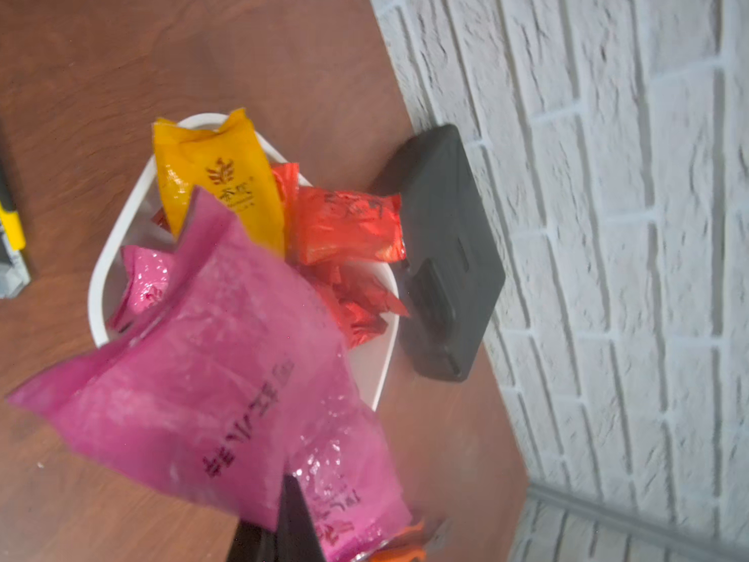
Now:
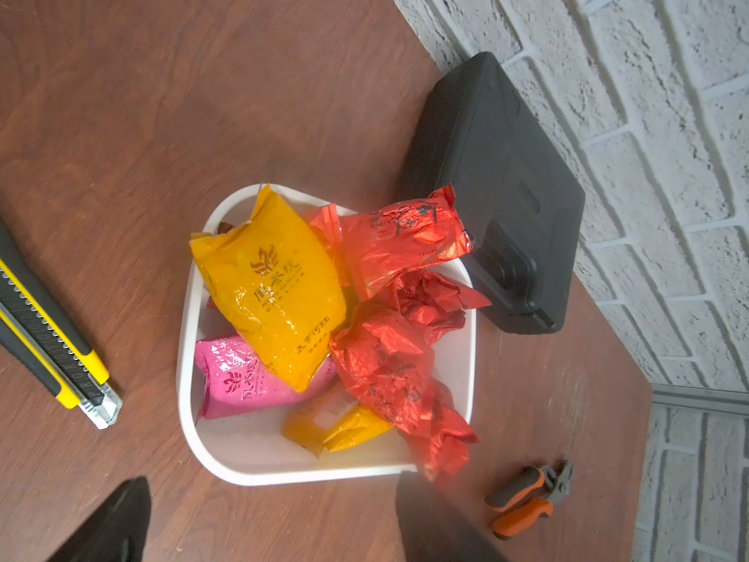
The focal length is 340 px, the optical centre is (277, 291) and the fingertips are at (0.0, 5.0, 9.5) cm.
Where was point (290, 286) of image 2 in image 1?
[238, 208]
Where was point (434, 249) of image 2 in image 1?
[373, 241]
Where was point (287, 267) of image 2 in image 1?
[240, 188]
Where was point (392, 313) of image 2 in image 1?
[324, 285]
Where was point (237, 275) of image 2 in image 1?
[190, 172]
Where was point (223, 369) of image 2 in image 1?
[148, 281]
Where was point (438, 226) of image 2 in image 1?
[381, 223]
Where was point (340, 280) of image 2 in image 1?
[285, 237]
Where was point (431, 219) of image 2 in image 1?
[377, 214]
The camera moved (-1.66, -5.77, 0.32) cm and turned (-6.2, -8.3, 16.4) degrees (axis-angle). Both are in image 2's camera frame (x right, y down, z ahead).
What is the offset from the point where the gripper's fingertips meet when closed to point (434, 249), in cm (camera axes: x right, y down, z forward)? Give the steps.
Same point in image 1: (373, 241)
Lens distortion: small
Without the rotation = (373, 241) rotated by (6.2, 8.3, -16.4) degrees = (406, 165)
Shift in y = 165 − 249 = -84 px
Pixels from centre = 165 − 291 = -126 px
Depth = (focal length × move down − pixels from centre × move ahead) ÷ shift = (340 × (-5.77) − (-126) × 0.32) ÷ (-84) = (-1961.8 − (-40.32)) ÷ (-84) = -1921.48 ÷ (-84) = 22.9 cm
Right of the camera = (x − centre x) × depth ÷ focal length = (434 − 277) × 22.9 ÷ 340 = 10.6 cm
Down from the camera = (y − centre y) × depth ÷ focal length = (249 − 291) × 22.9 ÷ 340 = -2.8 cm
Offset = (right, down, depth) − fingertips = (10.6, -2.8, 22.9) − (0.0, 5.0, 9.5) = (10.6, -7.8, 13.4) cm
Between the fingers? no
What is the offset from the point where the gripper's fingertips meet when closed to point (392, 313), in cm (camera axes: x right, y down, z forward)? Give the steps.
Same point in image 1: (324, 285)
Lens distortion: small
Without the rotation = (324, 285) rotated by (6.2, 8.3, -16.4) degrees = (367, 227)
Shift in y = 227 − 313 = -86 px
Pixels from centre = 227 − 291 = -64 px
Depth = (focal length × move down − pixels from centre × move ahead) ÷ shift = (340 × (-5.77) − (-64) × 0.32) ÷ (-86) = (-1961.8 − (-20.48)) ÷ (-86) = -1941.32 ÷ (-86) = 22.6 cm
Right of the camera = (x − centre x) × depth ÷ focal length = (392 − 277) × 22.6 ÷ 340 = 7.6 cm
Down from the camera = (y − centre y) × depth ÷ focal length = (313 − 291) × 22.6 ÷ 340 = 1.5 cm
Offset = (right, down, depth) − fingertips = (7.6, 1.5, 22.6) − (0.0, 5.0, 9.5) = (7.6, -3.5, 13.1) cm
Between the fingers? no
